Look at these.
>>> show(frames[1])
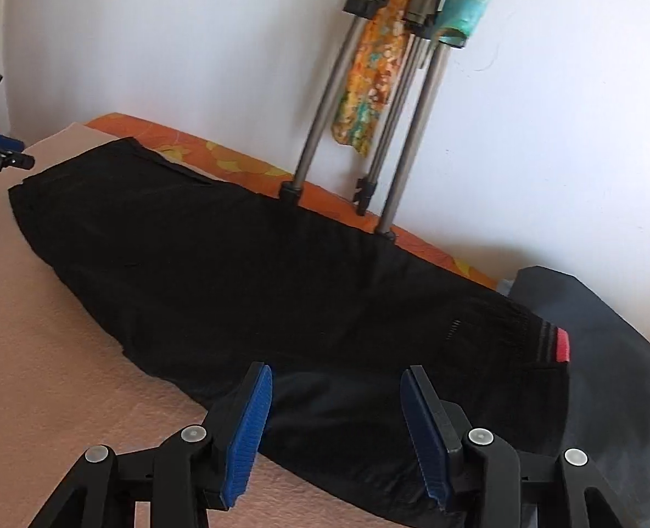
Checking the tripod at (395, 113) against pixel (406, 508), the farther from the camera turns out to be the tripod at (395, 113).
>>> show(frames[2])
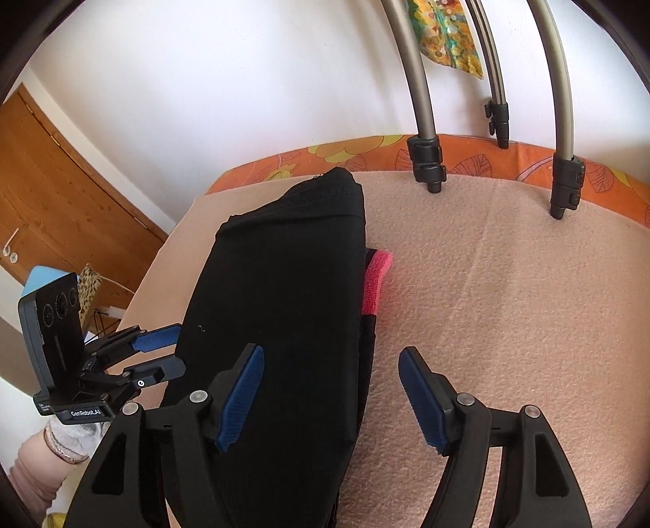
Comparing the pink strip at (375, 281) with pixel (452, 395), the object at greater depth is the pink strip at (375, 281).
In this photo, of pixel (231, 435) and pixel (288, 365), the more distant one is pixel (288, 365).
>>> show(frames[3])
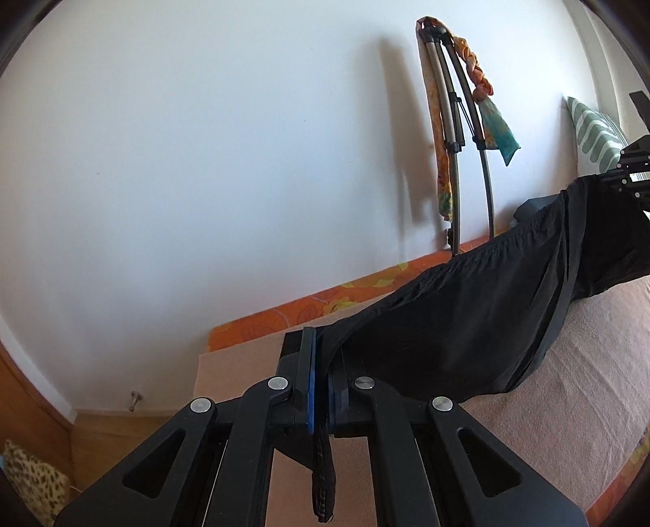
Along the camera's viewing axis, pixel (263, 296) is 21.2 in out.
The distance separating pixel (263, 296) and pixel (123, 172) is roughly 15.7 in.
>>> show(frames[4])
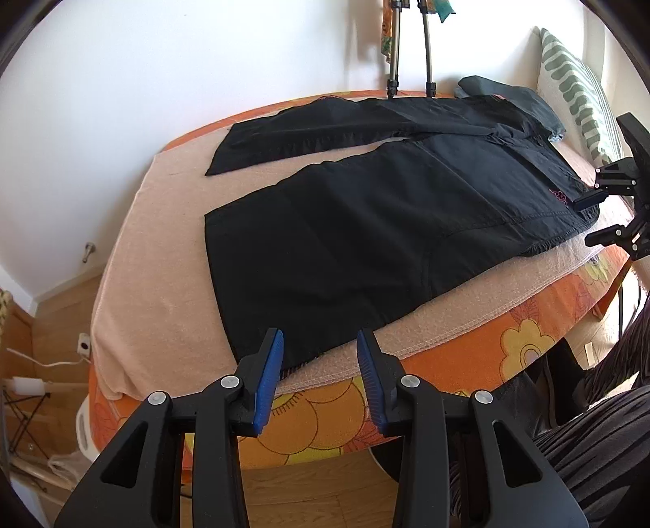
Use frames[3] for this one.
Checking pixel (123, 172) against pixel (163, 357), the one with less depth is pixel (123, 172).
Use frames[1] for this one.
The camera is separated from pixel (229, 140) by 20.9 in.
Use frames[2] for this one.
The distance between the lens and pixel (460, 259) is 6.2 in.
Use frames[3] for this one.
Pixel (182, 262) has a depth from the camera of 17.9 in.
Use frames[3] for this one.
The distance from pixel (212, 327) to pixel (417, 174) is 22.4 in.
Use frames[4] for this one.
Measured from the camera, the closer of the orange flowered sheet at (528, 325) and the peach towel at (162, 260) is the orange flowered sheet.
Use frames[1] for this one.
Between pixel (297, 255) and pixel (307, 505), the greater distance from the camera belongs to pixel (297, 255).
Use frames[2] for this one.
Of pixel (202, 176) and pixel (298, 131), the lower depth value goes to pixel (298, 131).
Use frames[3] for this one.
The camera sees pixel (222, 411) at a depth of 2.5 in.
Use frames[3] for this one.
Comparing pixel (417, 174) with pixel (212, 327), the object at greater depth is pixel (212, 327).
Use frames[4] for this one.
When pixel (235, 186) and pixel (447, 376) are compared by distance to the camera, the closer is pixel (447, 376).
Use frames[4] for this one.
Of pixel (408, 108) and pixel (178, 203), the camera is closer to pixel (178, 203).
